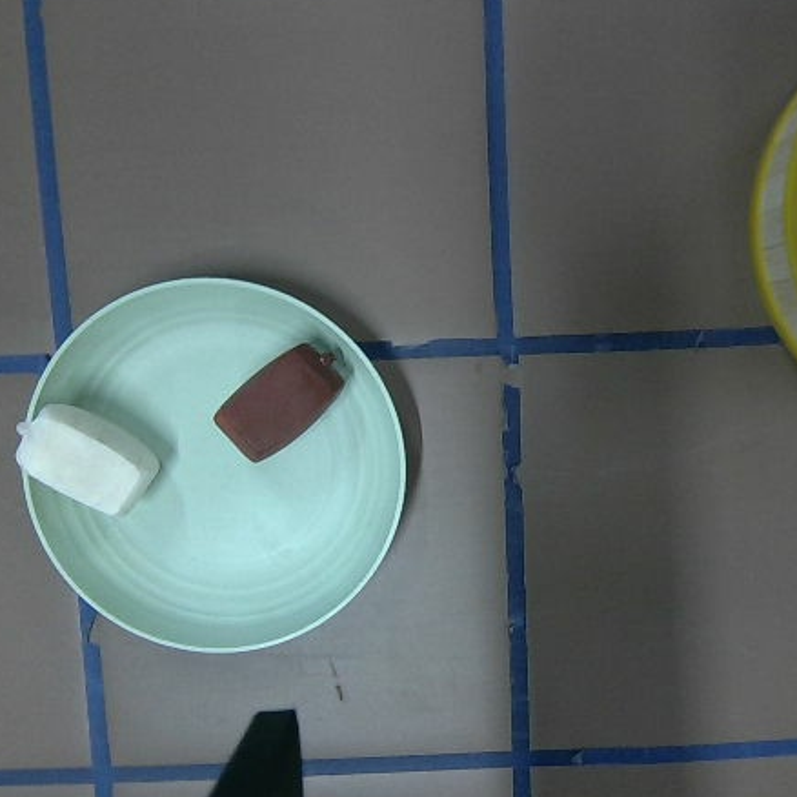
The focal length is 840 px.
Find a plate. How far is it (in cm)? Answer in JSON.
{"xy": [317, 552], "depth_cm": 46.9}
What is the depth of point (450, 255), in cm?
45.8
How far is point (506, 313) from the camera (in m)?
0.46
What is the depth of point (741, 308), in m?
0.47
